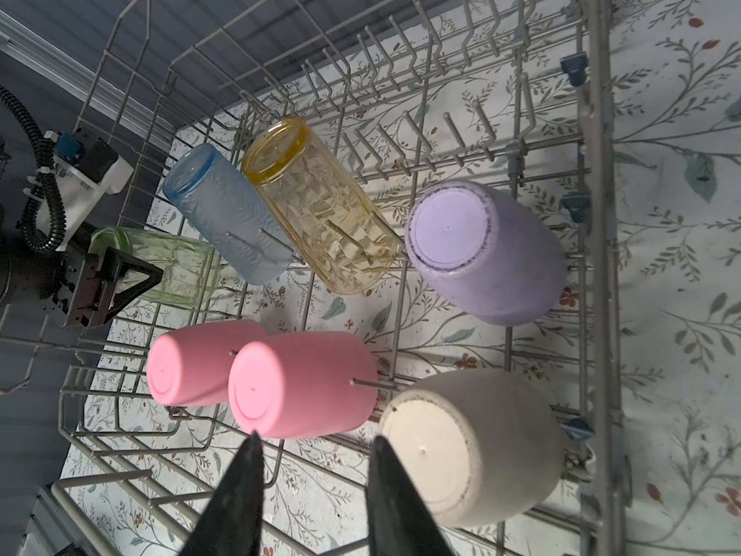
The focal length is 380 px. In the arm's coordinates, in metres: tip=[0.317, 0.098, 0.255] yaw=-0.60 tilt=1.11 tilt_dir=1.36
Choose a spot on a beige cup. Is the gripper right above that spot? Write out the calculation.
Beige cup: at (470, 427)
Spot straight below the gripper: (320, 457)
Error right in the image ≈ 0.008 m
Error up in the image ≈ 0.013 m
Image right, in the arm's axes = (cos(yaw), sin(yaw)) = (cos(-0.60), sin(-0.60)) = (0.825, -0.565)
Image up, in the arm's axes = (-sin(yaw), cos(yaw)) = (0.565, 0.825)
Move = error right × image right + error up × image up = 0.008 × (0.825, -0.565) + 0.013 × (0.565, 0.825) = (0.014, 0.006) m
New position = tip + move = (0.317, 0.098) + (0.014, 0.006) = (0.331, 0.104) m
Length of the move = √(0.014² + 0.006²) = 0.015 m
Lined up (within 0.02 m)? 0.015 < 0.02, so yes
